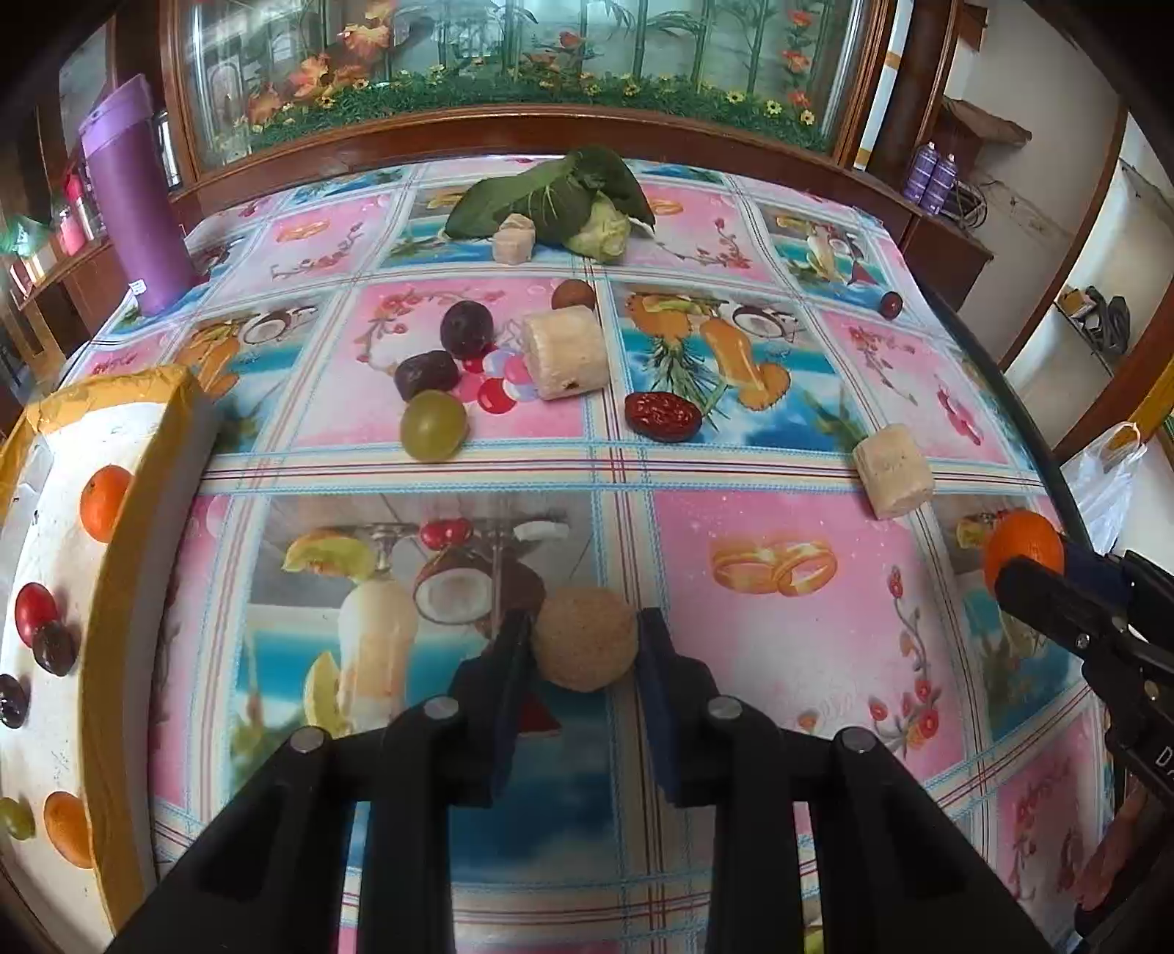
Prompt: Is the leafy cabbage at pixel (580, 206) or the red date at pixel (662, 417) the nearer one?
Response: the red date

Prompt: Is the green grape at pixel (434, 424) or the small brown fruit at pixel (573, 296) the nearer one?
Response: the green grape

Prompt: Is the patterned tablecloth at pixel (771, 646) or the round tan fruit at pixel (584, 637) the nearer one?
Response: the round tan fruit

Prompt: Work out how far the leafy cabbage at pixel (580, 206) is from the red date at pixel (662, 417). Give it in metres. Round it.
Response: 0.16 metres

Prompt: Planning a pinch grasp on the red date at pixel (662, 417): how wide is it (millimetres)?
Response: 19 millimetres

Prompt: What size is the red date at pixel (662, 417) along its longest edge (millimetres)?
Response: 31 millimetres

